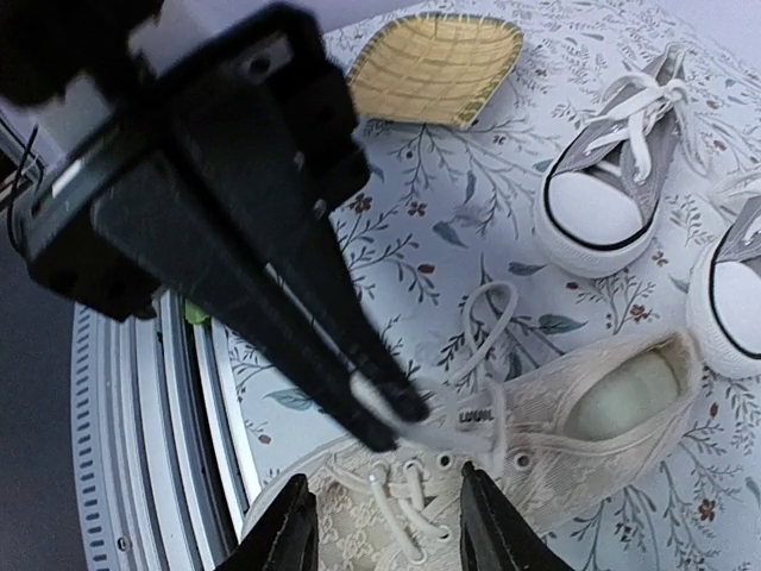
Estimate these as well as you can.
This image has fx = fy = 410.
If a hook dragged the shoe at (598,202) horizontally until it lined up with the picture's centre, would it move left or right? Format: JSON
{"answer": "left"}
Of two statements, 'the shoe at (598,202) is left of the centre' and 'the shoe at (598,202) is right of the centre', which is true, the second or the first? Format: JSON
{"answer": "the second"}
